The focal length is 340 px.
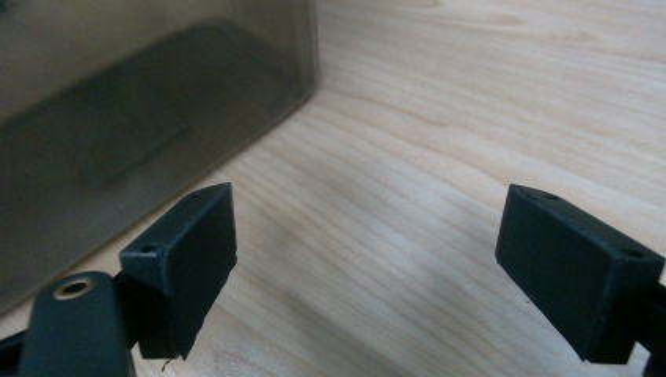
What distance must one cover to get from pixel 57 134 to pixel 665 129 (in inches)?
8.91

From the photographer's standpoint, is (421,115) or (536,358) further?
(421,115)

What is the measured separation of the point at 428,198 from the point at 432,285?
3.5 centimetres

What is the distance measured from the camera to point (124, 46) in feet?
0.342

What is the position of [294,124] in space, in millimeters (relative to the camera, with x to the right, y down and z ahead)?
(-18, -31, 166)

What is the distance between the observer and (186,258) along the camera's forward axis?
6.8 centimetres

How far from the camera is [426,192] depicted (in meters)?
0.137

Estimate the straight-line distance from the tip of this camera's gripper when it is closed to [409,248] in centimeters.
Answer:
2.6

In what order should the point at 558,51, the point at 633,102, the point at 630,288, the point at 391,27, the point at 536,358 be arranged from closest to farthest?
the point at 630,288
the point at 536,358
the point at 633,102
the point at 558,51
the point at 391,27

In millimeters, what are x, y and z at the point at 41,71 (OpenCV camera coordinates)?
(-80, -33, 94)

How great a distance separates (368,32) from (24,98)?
167mm

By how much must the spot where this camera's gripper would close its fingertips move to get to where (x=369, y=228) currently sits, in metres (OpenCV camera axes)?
(0.006, 0.007, 0.018)

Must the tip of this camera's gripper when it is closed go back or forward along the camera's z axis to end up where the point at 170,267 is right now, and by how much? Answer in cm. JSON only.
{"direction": "back", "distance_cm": 5.0}

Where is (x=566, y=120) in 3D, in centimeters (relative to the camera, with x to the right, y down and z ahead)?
(10.4, -3.1, 14.9)

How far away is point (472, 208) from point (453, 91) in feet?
0.217

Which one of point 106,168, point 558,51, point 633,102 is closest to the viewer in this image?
point 106,168

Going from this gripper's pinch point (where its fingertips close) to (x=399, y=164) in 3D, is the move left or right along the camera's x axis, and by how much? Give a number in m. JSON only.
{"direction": "right", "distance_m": 0.020}

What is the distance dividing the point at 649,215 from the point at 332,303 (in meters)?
0.117

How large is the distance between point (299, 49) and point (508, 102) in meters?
0.100

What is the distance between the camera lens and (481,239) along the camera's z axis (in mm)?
123

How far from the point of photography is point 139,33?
0.344ft

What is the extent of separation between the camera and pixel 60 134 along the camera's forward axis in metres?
0.105

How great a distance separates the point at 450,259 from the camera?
4.74 inches

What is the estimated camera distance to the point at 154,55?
112mm

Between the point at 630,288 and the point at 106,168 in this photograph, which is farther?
the point at 106,168

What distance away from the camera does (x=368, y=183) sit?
0.143 meters

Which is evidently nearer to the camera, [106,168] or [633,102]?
[106,168]
